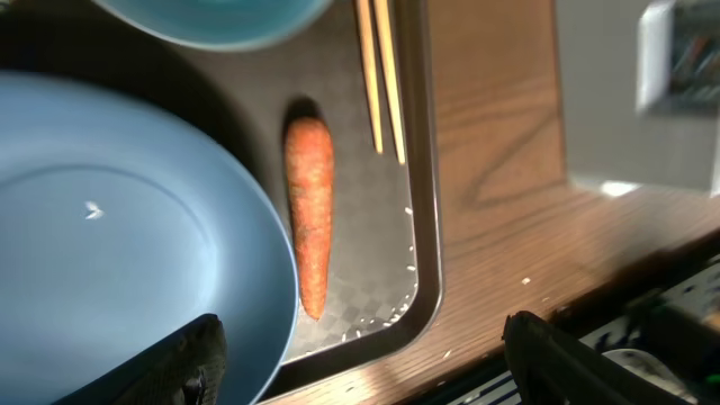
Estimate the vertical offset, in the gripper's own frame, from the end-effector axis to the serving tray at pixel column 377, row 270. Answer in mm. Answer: 85 mm down
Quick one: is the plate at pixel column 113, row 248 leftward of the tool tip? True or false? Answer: true
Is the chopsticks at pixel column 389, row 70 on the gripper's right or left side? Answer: right
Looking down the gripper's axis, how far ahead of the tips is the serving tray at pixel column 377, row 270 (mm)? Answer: approximately 142 mm
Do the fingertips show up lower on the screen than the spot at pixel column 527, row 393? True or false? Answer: false
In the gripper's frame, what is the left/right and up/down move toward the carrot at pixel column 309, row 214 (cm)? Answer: 3.0 cm to the left, 2.8 cm down
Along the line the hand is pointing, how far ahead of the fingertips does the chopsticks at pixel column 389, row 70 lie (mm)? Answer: approximately 159 mm
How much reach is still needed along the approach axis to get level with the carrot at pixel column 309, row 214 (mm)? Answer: approximately 118 mm
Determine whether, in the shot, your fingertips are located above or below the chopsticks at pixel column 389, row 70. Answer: below
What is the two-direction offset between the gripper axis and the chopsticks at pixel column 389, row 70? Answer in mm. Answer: 16 mm to the right, 48 mm up
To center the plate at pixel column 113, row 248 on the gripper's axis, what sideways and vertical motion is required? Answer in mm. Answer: 134 mm to the left, 36 mm down
